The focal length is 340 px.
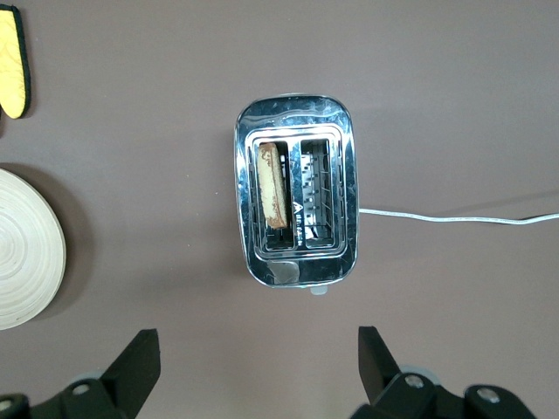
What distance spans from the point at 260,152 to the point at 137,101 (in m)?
0.309

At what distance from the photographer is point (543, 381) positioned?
65.4 centimetres

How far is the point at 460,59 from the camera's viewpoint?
57.8 cm

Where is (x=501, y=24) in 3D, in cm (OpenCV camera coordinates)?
(37.5, -31.7, 57.0)

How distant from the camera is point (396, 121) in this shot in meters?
0.592

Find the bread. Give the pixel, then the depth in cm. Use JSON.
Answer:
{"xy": [272, 185], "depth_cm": 40.8}

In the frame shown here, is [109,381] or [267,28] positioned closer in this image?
[109,381]

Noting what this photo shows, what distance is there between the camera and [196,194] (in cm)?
61.1

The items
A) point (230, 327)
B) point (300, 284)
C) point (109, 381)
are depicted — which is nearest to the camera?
point (109, 381)

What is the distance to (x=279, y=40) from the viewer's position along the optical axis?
576mm

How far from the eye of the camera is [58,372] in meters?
0.659

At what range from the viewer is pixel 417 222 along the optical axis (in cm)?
61.5

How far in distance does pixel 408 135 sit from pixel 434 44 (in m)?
0.158

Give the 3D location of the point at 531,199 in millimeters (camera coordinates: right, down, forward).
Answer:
(454, -21, 608)

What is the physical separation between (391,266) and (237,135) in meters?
0.386

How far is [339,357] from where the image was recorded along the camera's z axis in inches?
25.63

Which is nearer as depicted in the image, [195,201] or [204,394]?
[195,201]

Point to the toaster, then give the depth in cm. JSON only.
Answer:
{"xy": [295, 262], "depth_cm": 43.9}

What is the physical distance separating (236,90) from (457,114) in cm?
39.0
